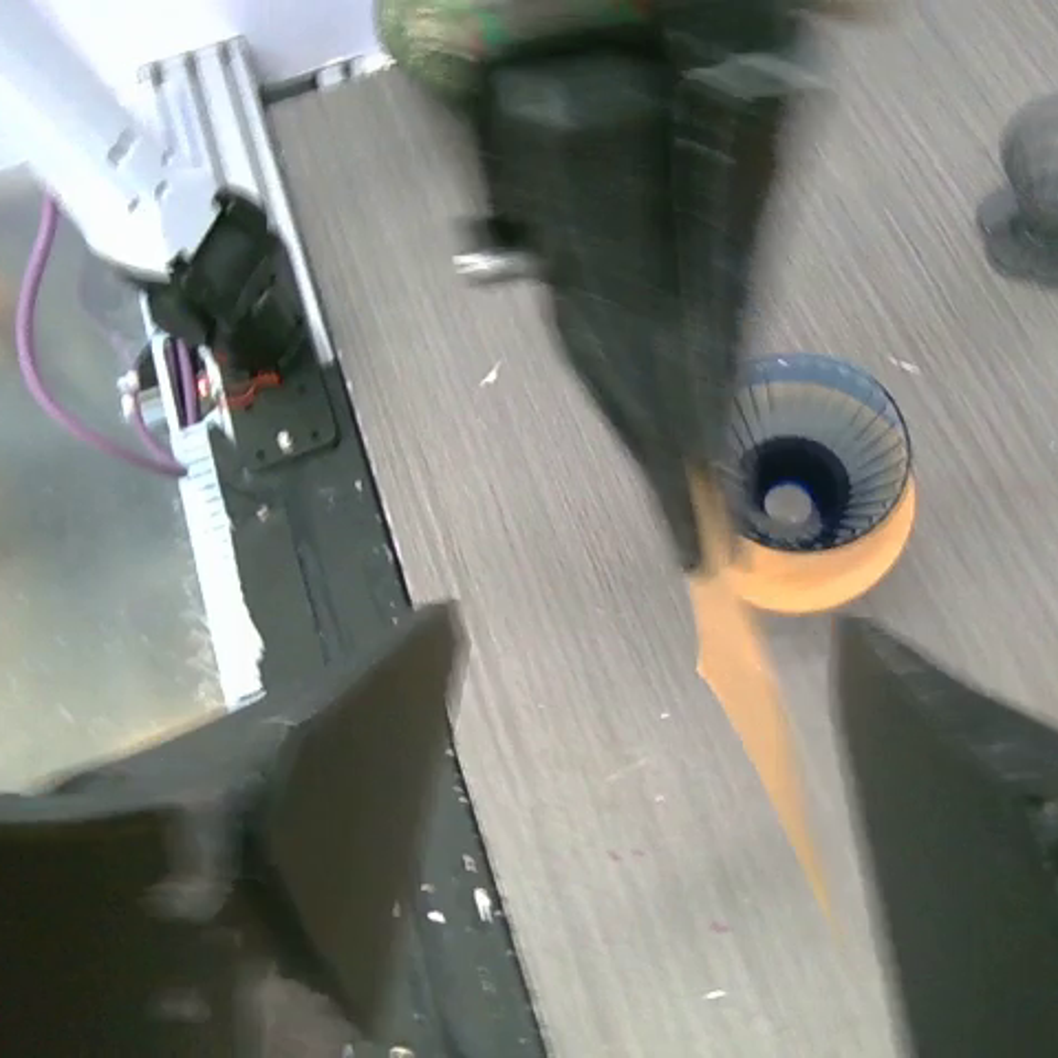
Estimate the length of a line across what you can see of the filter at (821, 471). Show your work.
Real span ~ 11.7 cm
Edge pixels: (821, 358), (821, 609)
Apparent span = 609 - 358 = 251 px
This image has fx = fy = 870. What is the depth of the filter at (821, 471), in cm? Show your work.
Depth = focal length * real span / apparent span = 870 * 11.7 / 251 = 40.6 cm
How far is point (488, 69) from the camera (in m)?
0.144
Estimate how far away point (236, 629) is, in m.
0.568
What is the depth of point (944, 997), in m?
0.091
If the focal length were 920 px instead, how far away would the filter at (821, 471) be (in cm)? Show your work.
Depth = focal length * real span / apparent span = 920 * 11.7 / 251 = 42.9 cm
